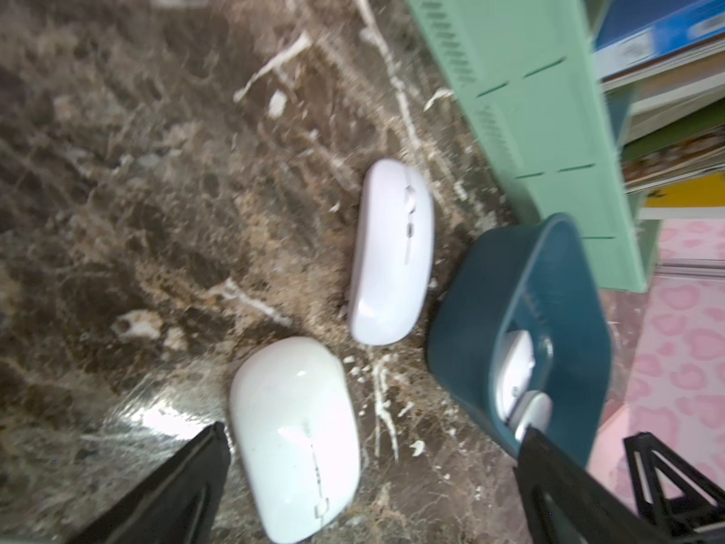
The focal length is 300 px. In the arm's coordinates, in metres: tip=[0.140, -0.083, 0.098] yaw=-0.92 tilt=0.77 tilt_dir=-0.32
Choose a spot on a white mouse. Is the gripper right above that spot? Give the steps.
White mouse: at (293, 418)
Spot straight below the gripper: (284, 376)
Error right in the picture ~ 0.002 m
Error up in the picture ~ -0.018 m
Picture right, in the arm's axes = (cos(yaw), sin(yaw)) = (cos(-0.92), sin(-0.92)) = (0.606, -0.796)
Picture up, in the arm's axes = (-sin(yaw), cos(yaw)) = (0.796, 0.606)
Move = error right * picture right + error up * picture up = 0.002 * (0.606, -0.796) + (-0.018) * (0.796, 0.606) = (-0.013, -0.012) m
Goal = tip + move = (0.140, -0.083) + (-0.013, -0.012) = (0.127, -0.095) m
Distance to move = sqrt((-0.013)**2 + (-0.012)**2) = 0.018 m
Lined up (within 0.02 m)? 0.018 < 0.02, so yes
